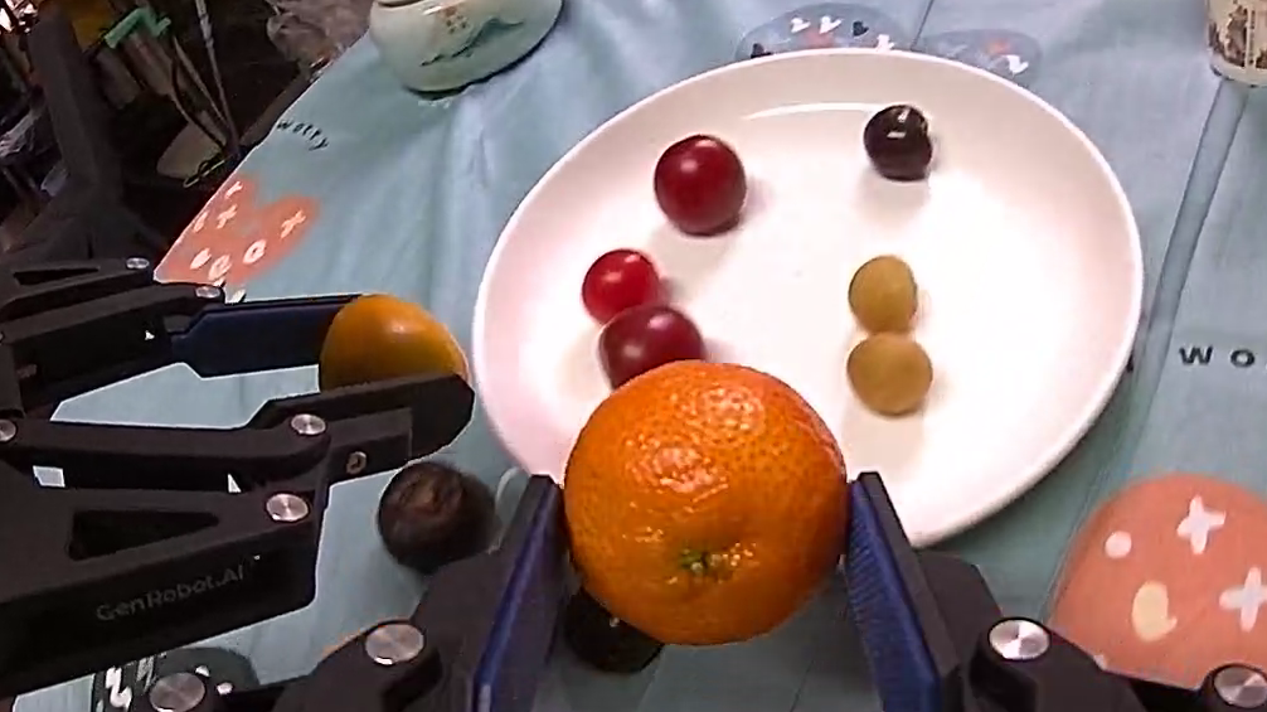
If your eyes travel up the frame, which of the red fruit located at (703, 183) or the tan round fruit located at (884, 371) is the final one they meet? the red fruit
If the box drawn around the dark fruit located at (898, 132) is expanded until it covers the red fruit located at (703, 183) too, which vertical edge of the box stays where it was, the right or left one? right
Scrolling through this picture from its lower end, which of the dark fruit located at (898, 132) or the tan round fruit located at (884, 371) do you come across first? the tan round fruit
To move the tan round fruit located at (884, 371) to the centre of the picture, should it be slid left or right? left
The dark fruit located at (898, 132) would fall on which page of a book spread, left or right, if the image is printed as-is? right
